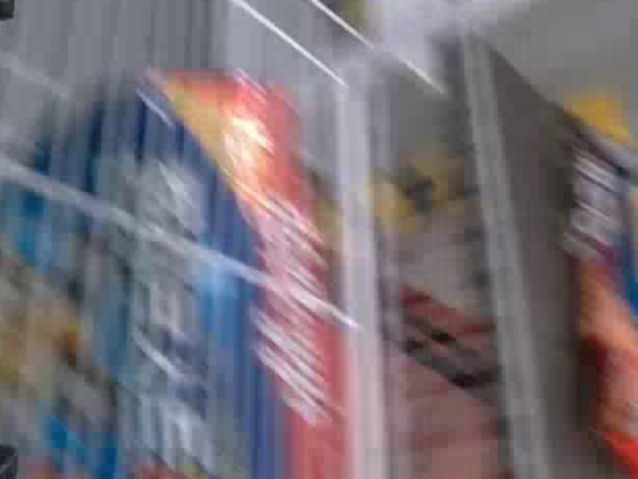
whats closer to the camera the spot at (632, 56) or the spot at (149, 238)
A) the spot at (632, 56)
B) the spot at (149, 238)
B)
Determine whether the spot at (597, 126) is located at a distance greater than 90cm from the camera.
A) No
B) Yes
B)
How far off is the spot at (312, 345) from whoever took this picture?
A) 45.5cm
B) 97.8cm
A)
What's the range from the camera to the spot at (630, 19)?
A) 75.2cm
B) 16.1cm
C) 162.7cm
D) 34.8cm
C)
